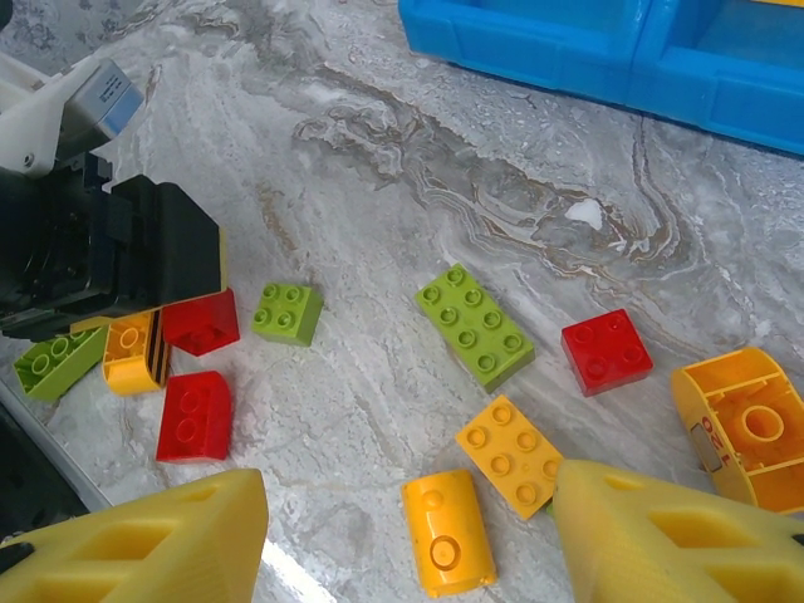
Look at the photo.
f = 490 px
1. To move the view from the red square over to the orange rounded brick @ (450, 548), should the frame pan right or left?
left
2. Viewing this photo on a small screen that starts at the top and scrolls down, which of the red square or the orange rounded brick @ (450, 548) comes into view first?
the red square
3. From the camera's view, which side of the orange rounded brick @ (450, 548) should you push, left or right, to slide it toward the red square?
left
